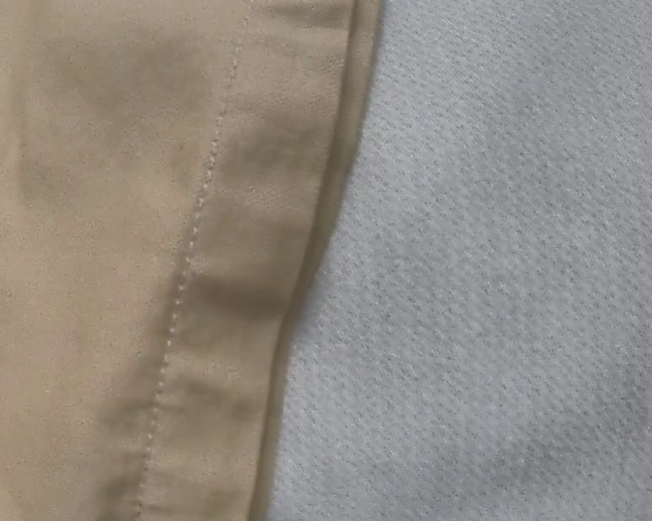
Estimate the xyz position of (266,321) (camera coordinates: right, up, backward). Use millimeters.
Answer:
(-10, -11, -79)

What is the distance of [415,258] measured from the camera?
8.2 cm

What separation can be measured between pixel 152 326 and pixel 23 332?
0.036 meters

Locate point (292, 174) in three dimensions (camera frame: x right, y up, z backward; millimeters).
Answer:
(-6, 16, -84)

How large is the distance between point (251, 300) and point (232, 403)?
0.064 ft

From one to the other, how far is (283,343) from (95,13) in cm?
9.8

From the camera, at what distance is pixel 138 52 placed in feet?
0.315

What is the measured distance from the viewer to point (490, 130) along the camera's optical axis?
8.5 cm

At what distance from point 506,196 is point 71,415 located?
0.316 feet

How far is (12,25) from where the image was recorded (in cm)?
10.6

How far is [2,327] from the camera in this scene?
85mm

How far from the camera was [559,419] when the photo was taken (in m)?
0.075

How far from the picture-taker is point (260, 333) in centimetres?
7.9

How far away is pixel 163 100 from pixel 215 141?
0.018m

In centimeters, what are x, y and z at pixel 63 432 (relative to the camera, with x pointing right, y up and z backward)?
(-5.5, -3.6, -7.6)

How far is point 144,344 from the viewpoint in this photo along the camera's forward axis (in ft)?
0.262

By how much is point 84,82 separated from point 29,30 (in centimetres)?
3.4

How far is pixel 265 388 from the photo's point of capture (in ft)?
0.254
